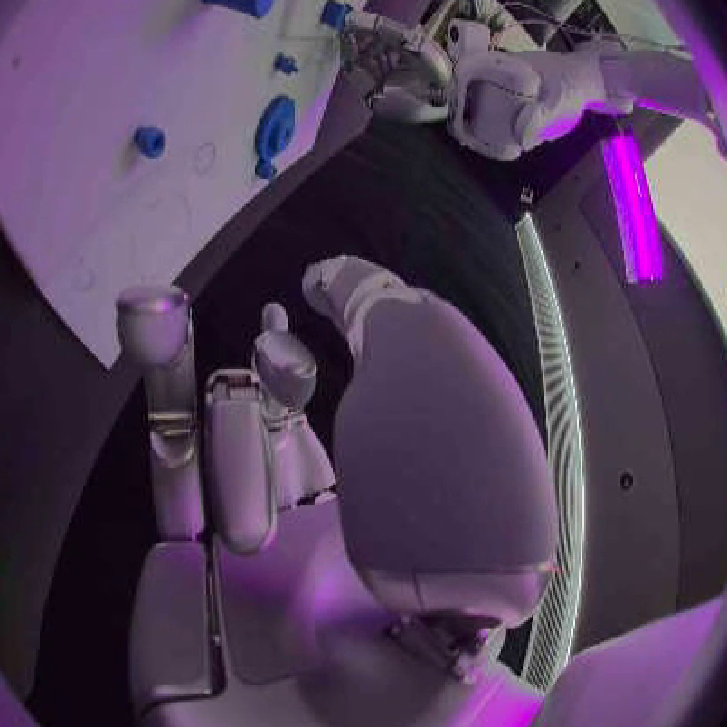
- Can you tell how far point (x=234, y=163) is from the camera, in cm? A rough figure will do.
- 19 cm
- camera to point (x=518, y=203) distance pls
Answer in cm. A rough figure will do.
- 203 cm
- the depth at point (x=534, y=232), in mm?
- 1832 mm
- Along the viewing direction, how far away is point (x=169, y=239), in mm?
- 155 mm
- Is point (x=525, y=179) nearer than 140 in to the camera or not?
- yes
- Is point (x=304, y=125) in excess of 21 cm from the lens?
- yes
